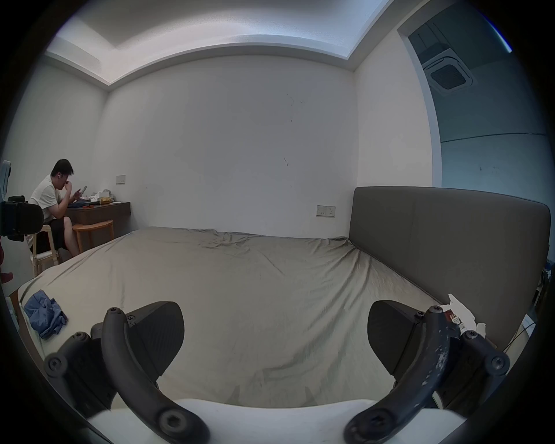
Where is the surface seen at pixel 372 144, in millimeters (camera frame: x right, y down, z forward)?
(787, -651, 1121)

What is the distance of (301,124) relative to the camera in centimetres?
128.0

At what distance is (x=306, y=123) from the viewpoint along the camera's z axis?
1281 millimetres

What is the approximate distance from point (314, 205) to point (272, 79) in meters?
1.285

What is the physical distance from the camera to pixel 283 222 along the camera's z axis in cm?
142.4

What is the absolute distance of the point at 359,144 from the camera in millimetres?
1329

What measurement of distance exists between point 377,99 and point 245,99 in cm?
115.8

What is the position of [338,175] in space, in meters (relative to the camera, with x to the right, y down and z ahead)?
(0.549, -0.425, 1.379)

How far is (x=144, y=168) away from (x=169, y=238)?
2.766 feet

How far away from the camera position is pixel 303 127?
128.7 centimetres

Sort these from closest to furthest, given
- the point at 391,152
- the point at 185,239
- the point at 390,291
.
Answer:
the point at 390,291 → the point at 391,152 → the point at 185,239

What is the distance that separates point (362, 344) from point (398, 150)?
3.659 ft

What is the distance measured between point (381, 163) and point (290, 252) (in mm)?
952

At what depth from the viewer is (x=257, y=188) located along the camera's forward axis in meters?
1.358

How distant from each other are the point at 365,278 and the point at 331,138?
1201 mm

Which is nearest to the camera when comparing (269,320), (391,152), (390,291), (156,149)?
(269,320)

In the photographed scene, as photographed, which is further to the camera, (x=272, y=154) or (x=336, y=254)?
(x=272, y=154)

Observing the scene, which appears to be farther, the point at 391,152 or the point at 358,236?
the point at 358,236

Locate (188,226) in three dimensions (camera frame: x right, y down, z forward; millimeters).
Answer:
(-818, 40, 1375)

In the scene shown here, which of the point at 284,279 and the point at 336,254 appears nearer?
the point at 284,279

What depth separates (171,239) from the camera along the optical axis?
107.1cm

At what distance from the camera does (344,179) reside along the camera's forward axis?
4.556 ft

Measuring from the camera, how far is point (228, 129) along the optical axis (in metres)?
1.247
